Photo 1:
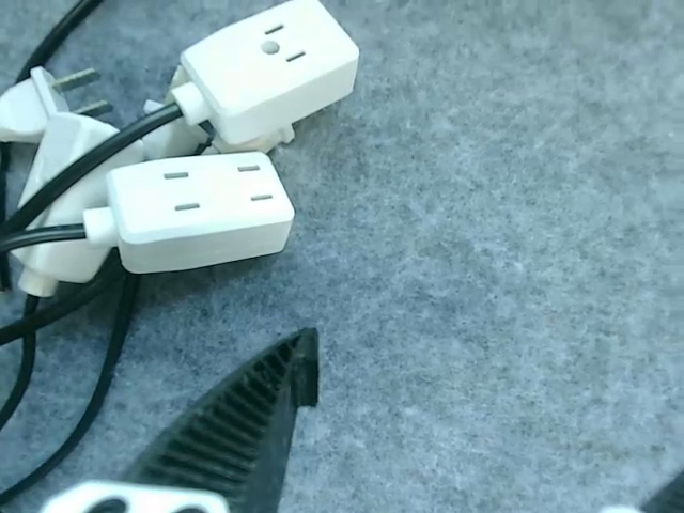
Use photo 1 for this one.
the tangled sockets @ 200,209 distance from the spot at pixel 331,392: 7 centimetres
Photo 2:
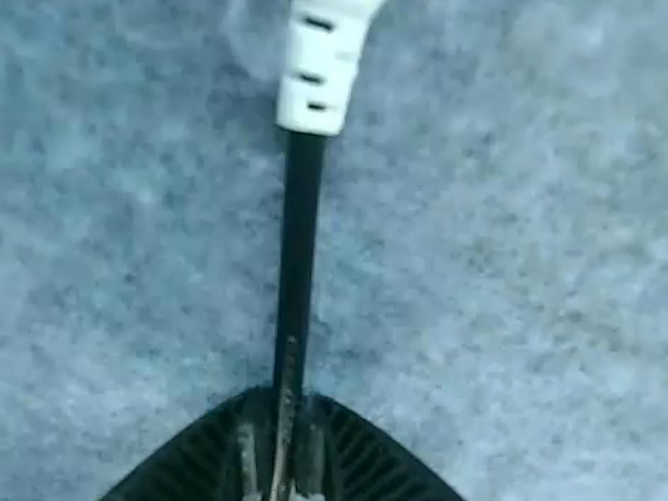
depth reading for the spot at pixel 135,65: 11 centimetres
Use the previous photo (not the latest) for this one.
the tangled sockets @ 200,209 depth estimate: 14 centimetres
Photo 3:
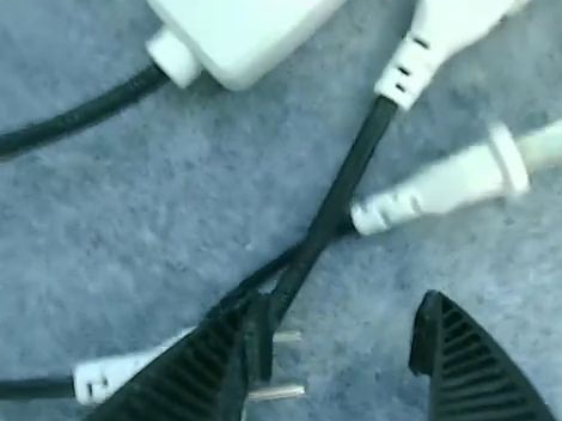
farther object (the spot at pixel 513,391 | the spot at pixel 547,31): The spot at pixel 547,31
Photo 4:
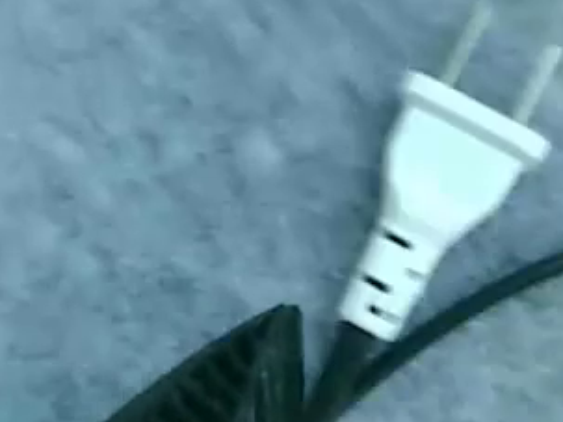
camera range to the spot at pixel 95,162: 15 centimetres
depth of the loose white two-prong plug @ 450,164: 14 centimetres
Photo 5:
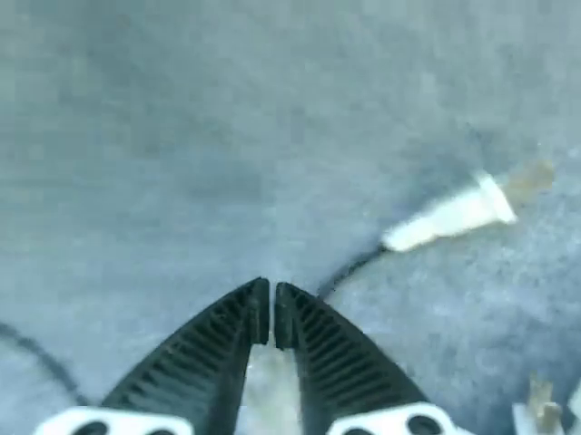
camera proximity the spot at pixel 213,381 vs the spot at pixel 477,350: The spot at pixel 213,381
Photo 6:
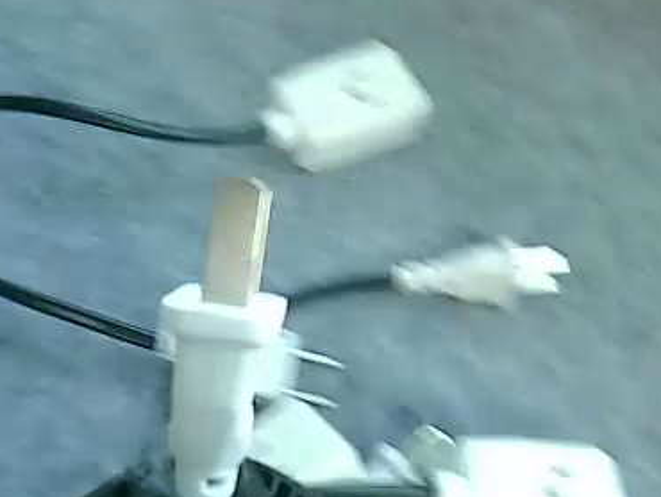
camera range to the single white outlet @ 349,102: 29 centimetres
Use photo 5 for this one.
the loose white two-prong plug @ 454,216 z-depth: 13 centimetres
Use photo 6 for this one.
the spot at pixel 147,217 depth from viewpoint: 26 centimetres
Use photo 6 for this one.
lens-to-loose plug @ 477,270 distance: 28 centimetres
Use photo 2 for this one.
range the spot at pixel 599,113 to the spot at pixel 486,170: 2 centimetres
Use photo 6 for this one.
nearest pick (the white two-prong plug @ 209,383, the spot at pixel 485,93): The white two-prong plug @ 209,383
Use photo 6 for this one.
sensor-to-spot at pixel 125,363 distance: 24 centimetres
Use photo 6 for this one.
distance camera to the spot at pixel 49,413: 23 centimetres
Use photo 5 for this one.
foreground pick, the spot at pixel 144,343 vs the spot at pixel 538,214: The spot at pixel 538,214
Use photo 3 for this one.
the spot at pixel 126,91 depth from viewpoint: 13 centimetres
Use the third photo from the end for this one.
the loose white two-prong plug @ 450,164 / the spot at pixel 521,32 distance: 3 centimetres
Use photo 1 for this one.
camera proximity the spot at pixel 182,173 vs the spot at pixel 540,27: The spot at pixel 182,173
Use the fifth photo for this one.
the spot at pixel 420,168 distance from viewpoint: 13 centimetres
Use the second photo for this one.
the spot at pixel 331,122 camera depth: 11 centimetres
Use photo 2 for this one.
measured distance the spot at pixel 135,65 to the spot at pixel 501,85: 6 centimetres
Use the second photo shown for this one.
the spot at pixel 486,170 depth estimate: 12 centimetres
